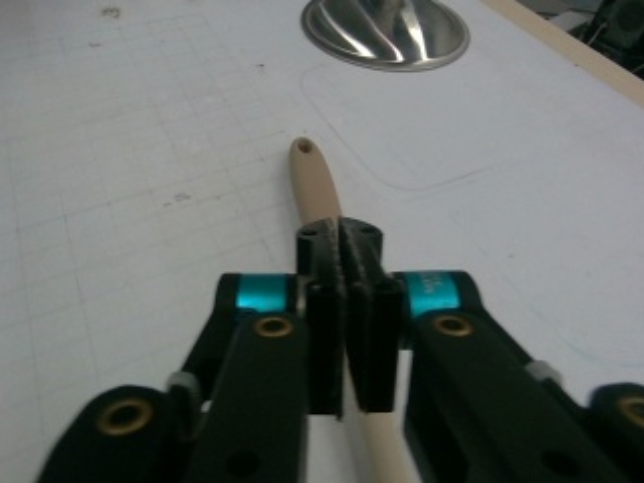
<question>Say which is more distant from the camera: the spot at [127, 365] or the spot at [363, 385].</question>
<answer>spot at [127, 365]</answer>
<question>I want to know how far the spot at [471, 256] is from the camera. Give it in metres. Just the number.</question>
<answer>0.240</answer>
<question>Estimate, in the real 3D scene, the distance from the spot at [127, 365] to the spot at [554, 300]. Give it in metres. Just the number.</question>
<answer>0.207</answer>
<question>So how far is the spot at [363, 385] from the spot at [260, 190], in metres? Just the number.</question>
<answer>0.189</answer>
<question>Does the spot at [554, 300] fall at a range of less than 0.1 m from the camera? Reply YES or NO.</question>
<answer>NO</answer>
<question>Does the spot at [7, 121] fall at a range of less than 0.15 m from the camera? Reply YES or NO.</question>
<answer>NO</answer>
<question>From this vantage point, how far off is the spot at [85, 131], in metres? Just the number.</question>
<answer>0.270</answer>
